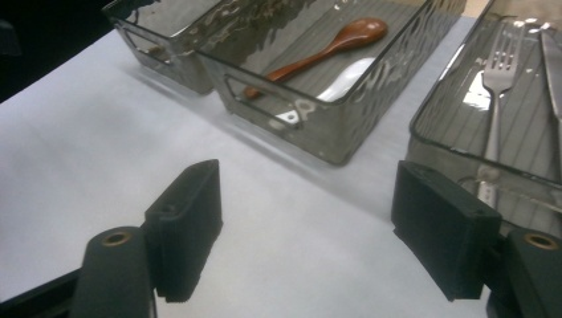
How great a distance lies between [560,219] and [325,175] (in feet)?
0.515

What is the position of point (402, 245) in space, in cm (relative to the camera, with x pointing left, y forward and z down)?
(-8.4, 19.9, 6.0)

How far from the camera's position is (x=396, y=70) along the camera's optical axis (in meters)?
0.236

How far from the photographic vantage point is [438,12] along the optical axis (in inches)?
10.04

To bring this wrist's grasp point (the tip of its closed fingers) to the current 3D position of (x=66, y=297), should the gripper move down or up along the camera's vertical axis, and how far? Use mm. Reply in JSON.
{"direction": "down", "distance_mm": 22}

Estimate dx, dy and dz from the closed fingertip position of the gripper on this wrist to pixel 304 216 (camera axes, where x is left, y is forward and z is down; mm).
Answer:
(-10, 114, 39)

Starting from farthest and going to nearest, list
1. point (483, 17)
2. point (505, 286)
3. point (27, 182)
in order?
point (27, 182) > point (483, 17) > point (505, 286)

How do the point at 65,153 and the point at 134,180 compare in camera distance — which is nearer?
the point at 134,180

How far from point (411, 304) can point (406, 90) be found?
0.617 ft

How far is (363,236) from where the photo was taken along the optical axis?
20.8 centimetres

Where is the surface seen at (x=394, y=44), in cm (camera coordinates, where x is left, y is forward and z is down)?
(-8.2, 20.7, -8.3)

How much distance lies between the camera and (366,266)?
196mm

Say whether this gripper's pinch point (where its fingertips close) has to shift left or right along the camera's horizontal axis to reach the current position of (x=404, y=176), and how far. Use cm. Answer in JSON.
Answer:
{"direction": "right", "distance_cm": 3.0}

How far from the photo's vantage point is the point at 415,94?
27.1cm

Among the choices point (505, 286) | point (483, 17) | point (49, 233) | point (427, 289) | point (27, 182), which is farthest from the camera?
point (27, 182)

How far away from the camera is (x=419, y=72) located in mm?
285

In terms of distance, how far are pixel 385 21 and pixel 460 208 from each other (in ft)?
1.099

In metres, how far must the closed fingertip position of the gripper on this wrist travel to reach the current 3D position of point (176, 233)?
0.058

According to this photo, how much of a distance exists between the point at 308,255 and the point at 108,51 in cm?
44.3

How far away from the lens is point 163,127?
32.0 centimetres

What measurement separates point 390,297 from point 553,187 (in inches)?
4.21

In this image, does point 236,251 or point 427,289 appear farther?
point 236,251

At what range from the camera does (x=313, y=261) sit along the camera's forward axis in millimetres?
205

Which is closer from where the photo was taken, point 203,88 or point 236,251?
point 236,251

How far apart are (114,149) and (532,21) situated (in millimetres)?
458

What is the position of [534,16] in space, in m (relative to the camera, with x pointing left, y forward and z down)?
(-0.259, 0.293, -0.146)

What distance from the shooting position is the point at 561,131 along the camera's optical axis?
21.6 cm
